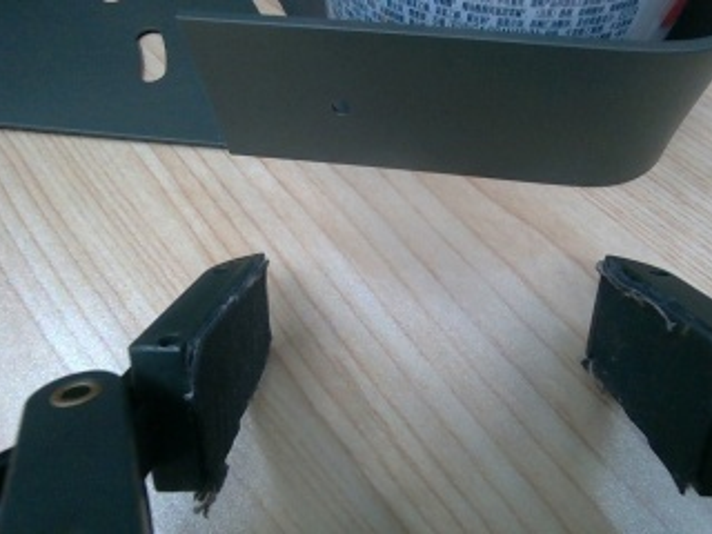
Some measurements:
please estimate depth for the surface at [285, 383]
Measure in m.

Its depth is about 0.102 m.

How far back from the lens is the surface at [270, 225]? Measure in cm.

Around 12.2 cm.

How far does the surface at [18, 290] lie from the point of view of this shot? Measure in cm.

Looks like 11.7 cm.

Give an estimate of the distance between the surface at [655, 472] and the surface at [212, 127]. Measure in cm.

About 13.3 cm.

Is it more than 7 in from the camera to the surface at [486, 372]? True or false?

False

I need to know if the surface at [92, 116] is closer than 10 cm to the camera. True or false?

False

